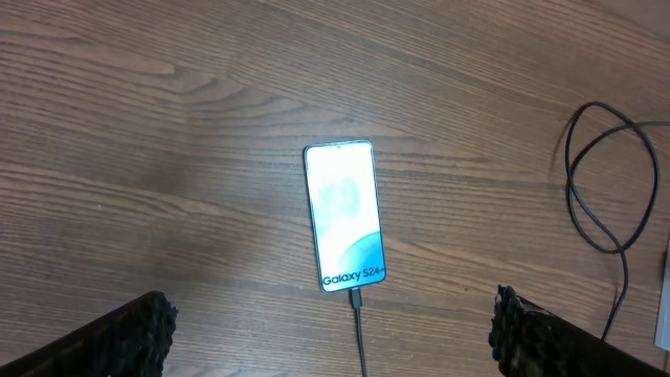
Depth to the point at column 388, row 116, please. (in centimeters) No need to be exact. Answer in a sentence. -> The distance between the lens and the point at column 388, row 116 is 39 centimetres.
how far is the point at column 388, row 116 from the point at column 142, row 333 in real life
(in centimeters) No need to be exact. Reply in plain English. -> Straight-line distance, the point at column 142, row 333 to the point at column 388, row 116: 34 centimetres.
Judge whether the point at column 142, row 333 lies more than 5 centimetres away from the camera. Yes or no? -> yes
How distant is the point at column 16, row 355 from the point at column 202, row 63, in centimeters? No need to be exact. Answer in a sentence. -> As the crow flies, the point at column 202, row 63 to the point at column 16, row 355 is 31 centimetres.
